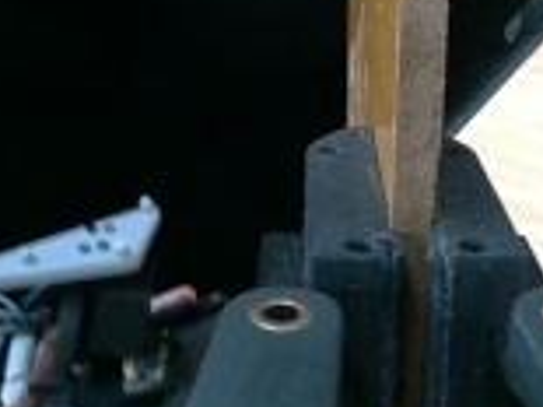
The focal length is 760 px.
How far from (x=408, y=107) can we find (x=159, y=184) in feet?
3.821

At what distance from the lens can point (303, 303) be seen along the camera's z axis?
2.95 inches

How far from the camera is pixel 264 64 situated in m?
1.246

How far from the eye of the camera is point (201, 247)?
1279mm

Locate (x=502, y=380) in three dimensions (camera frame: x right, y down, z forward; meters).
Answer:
(0.023, 0.017, 0.076)

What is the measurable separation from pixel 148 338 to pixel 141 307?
15 mm

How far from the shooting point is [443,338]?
0.080 m

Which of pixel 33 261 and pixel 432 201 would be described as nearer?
pixel 432 201

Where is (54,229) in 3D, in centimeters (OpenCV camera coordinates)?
(-32.7, 3.8, 118.7)

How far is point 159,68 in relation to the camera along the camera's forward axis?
1183mm

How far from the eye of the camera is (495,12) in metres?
1.570

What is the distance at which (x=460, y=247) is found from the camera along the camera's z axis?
80 mm

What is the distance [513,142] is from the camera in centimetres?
41.8

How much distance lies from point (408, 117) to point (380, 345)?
25mm

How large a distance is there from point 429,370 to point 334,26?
4.053ft

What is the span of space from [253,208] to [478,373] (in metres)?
1.217

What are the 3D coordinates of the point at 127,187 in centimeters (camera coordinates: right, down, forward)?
(-22.2, -2.7, 121.4)

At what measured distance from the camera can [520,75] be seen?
457mm
